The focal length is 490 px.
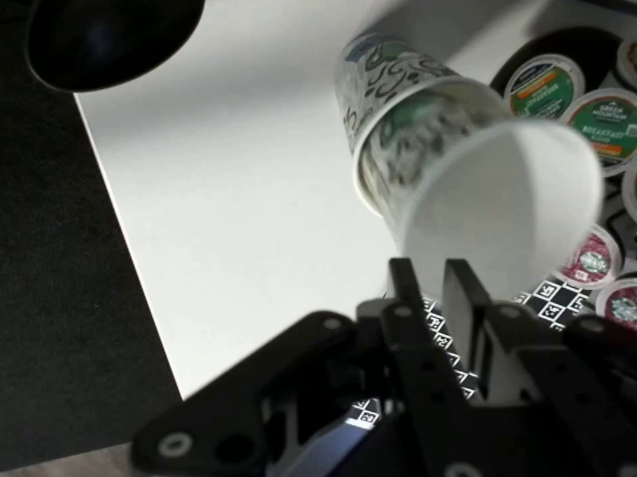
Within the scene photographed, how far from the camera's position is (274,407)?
0.318ft

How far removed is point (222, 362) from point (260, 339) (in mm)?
48

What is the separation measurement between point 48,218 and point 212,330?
3.697ft

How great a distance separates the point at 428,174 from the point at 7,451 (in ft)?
7.746

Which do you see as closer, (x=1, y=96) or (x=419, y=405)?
(x=419, y=405)

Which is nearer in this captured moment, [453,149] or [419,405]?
[419,405]

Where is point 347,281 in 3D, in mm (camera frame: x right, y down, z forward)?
(29, 41, 472)

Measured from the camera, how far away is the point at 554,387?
3.53 inches

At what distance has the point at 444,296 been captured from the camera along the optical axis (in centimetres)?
17.5

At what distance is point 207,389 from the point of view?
0.097 metres

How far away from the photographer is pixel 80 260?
1.496 m

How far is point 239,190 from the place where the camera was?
383 mm

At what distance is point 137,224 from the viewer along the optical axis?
0.380 metres

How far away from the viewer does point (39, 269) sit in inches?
58.37

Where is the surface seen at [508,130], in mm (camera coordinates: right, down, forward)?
(69, -39, 177)

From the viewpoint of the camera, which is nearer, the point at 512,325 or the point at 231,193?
the point at 512,325

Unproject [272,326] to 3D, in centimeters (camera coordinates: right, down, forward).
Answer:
(-4.5, 8.8, 48.8)

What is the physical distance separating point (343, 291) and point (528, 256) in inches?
11.35

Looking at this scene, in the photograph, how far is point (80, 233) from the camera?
1439 millimetres

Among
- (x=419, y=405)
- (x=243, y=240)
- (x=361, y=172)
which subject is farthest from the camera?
(x=243, y=240)

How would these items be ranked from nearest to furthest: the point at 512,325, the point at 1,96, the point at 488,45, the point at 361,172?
1. the point at 512,325
2. the point at 361,172
3. the point at 488,45
4. the point at 1,96

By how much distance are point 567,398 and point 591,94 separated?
0.829 feet
